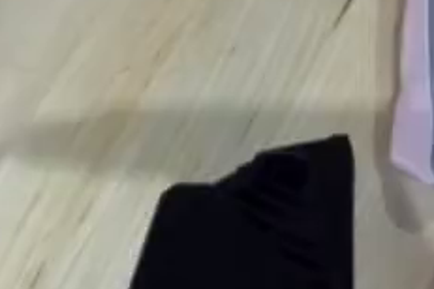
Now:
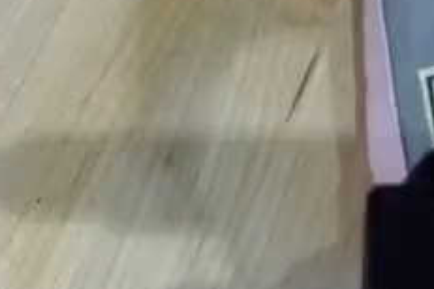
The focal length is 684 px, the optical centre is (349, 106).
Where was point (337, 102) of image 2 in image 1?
[377, 16]
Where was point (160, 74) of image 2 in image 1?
out of view
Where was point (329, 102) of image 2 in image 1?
[370, 16]
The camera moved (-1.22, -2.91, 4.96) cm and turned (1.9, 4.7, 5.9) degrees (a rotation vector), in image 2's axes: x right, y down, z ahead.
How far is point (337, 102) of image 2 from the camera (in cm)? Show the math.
Same point in image 1: (377, 16)
Lens distortion: small
Without the rotation = (377, 16) rotated by (-1.9, -4.7, -5.9) degrees = (313, 39)
Disparity in y = 39 − 102 = -63 px
Pixels from centre = 39 − 106 = -67 px
Depth = (focal length × move down − pixels from centre × move ahead) / disparity = (684 × (-2.91) − (-67) × 4.96) / (-63) = (-1990.44 − (-332.32)) / (-63) = -1658.12 / (-63) = 26.3 cm
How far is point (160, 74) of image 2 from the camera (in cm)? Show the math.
Same point in image 1: out of view, so can't triangulate
Depth by eye ≈ 25.4 cm
